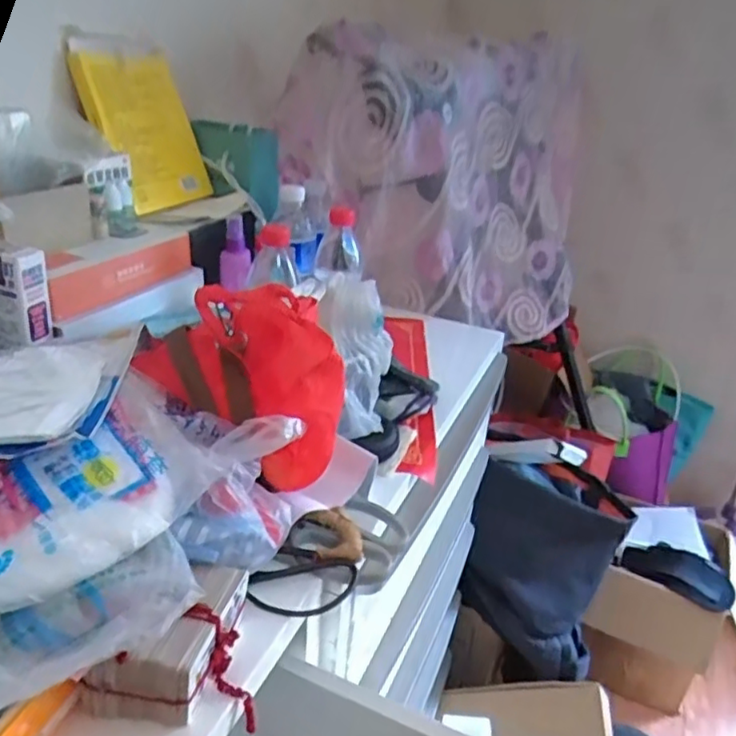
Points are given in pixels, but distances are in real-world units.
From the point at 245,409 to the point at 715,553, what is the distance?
1.477m

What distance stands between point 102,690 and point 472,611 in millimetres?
1002

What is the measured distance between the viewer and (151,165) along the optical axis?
0.759 metres

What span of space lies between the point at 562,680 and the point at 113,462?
106.0 cm

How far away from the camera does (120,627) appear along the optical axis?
0.357 meters

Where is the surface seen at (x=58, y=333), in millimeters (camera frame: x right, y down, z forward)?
(-275, -31, 558)

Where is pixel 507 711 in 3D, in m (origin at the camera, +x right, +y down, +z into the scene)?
(0.245, 0.602, 1.101)

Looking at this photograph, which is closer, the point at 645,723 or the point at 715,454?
the point at 645,723

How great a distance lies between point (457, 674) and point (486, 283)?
815 mm

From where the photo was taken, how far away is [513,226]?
1.145m

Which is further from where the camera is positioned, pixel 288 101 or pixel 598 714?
pixel 598 714

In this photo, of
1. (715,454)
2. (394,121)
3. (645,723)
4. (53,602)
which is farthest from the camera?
(715,454)

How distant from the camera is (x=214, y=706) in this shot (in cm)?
41.2

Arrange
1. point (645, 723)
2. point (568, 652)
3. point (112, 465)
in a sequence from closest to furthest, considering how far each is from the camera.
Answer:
point (112, 465) < point (568, 652) < point (645, 723)

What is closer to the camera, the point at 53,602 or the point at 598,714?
the point at 53,602

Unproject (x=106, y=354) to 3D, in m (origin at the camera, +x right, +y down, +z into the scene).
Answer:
(-0.196, -0.010, 0.470)

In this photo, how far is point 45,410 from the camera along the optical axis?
401 millimetres

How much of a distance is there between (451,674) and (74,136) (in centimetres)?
121.6

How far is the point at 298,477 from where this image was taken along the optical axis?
0.510 m

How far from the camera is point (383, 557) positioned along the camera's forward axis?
20.85 inches

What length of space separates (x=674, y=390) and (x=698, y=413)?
0.338ft

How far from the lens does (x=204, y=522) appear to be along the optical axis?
44.3cm

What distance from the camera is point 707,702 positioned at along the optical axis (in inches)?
58.39
